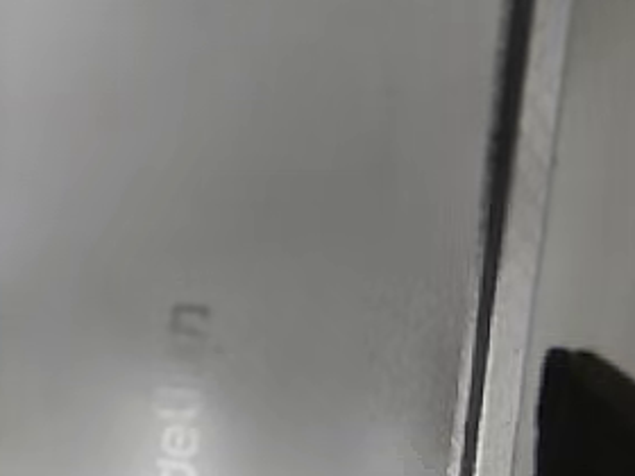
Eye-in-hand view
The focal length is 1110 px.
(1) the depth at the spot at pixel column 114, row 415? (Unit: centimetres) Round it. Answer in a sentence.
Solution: That's 13 centimeters.
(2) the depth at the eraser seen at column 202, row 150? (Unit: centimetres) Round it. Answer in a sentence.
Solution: That's 12 centimeters.
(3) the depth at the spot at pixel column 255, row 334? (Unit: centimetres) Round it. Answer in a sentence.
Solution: That's 12 centimeters.
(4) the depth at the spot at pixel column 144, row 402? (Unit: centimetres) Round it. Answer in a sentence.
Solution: That's 12 centimeters.
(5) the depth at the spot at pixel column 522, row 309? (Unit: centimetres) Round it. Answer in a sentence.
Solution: That's 16 centimeters.
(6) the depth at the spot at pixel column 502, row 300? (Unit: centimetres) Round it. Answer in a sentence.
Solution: That's 15 centimeters.
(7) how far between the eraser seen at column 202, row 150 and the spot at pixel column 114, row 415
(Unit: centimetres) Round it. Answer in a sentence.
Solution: I'd say 3 centimeters.
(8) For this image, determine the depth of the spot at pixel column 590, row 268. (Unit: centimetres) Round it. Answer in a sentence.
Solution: The camera is 16 centimeters from the spot at pixel column 590, row 268.
